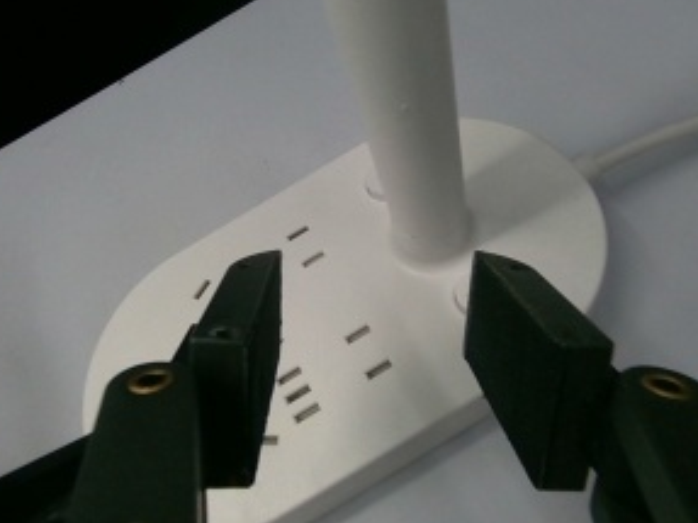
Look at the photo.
farther from lens, the spot at (x=390, y=83) or the spot at (x=674, y=278): The spot at (x=674, y=278).
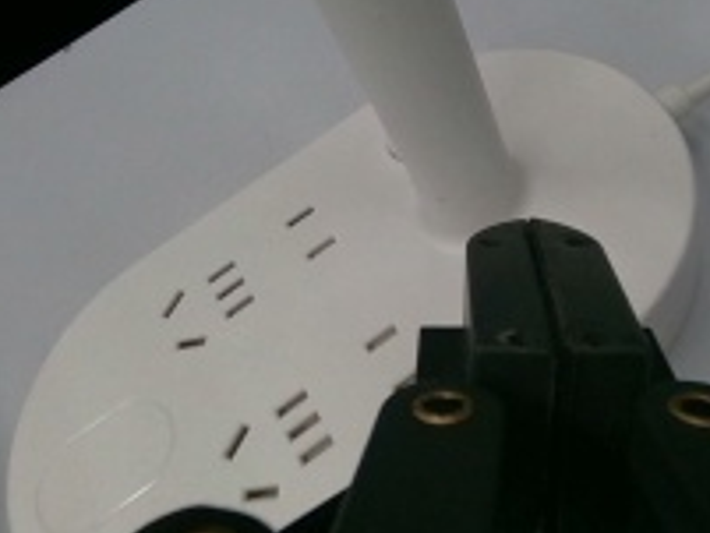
farther from lens, the spot at (x=330, y=118) or the spot at (x=457, y=301): The spot at (x=330, y=118).
